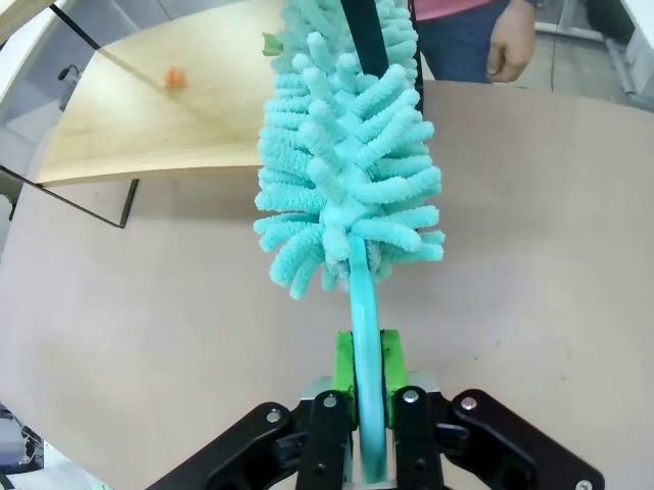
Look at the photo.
Question: what depth is pixel <288, 261> at
A rough figure will do. Say it as you would aloud.
Answer: Fifteen centimetres

Question: Distance from camera to pixel <100, 373>: does it exceed 94 centimetres?
Answer: Nope

Question: which is nearer, pixel <28, 379> or pixel <262, 313>
Answer: Pixel <262, 313>

Question: Say which is nearer to the lens: pixel <285, 142> or pixel <236, 260>.
Answer: Pixel <285, 142>

